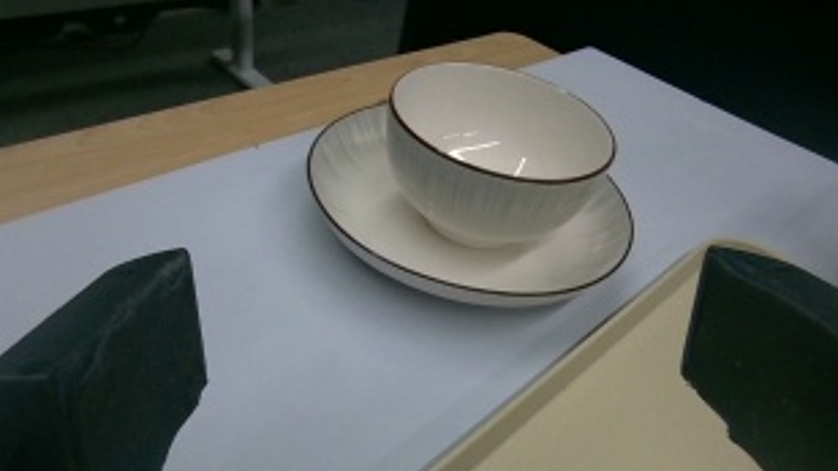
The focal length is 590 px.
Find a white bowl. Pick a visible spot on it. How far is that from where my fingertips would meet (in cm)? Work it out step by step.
Where the fingertips would meet: pixel (429, 279), depth ≈ 10.8 cm
White bowl: pixel (501, 148), depth ≈ 34.3 cm
Forward = object depth - fingertip depth = 34.3 - 10.8 = 23.5 cm
Right of the fingertips ≈ 5.3 cm
Down from the fingertips ≈ -8.6 cm
Straight-line distance = √(forward² + right² + down²) = √(23.5² + 5.3² + (-8.6)²) = 25.6 cm
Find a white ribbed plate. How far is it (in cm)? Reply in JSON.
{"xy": [537, 273], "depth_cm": 31.8}
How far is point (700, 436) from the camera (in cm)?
26.4
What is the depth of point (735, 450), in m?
0.261
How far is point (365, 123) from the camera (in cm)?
36.5
